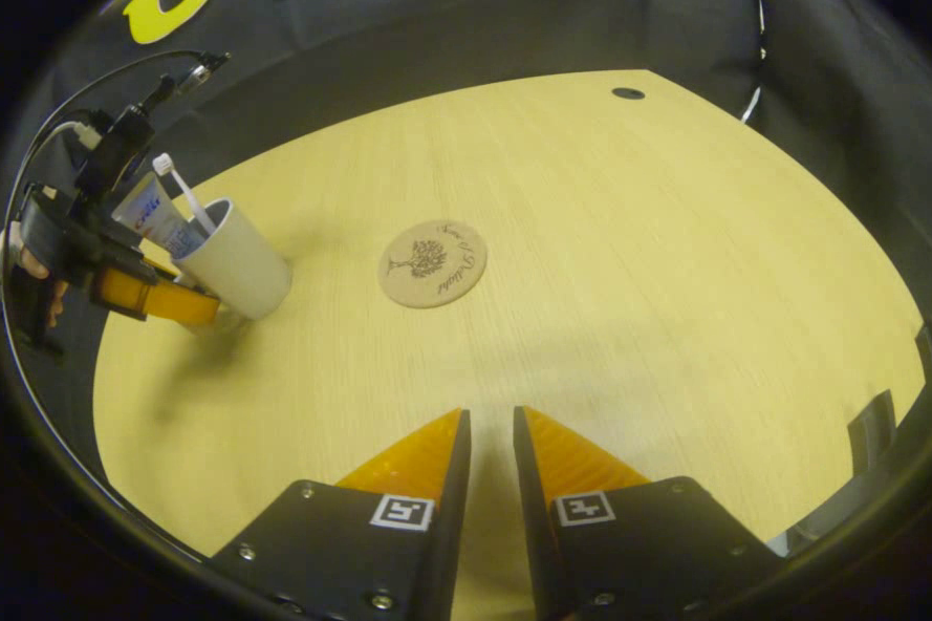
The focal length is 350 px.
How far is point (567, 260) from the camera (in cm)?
25.6
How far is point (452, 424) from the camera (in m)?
0.13
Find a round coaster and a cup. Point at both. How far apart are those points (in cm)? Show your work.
Round coaster: at (432, 263), depth ≈ 27.4 cm
Cup: at (236, 266), depth ≈ 22.3 cm
Difference in the image plane ≈ 15.7 cm
Depth difference = 27.4 - 22.3 = 5.1 cm
Total distance = √(difference in the image plane² + depth difference²) = √(15.7² + 5.1²) = 16.5 cm
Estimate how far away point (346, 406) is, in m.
0.21
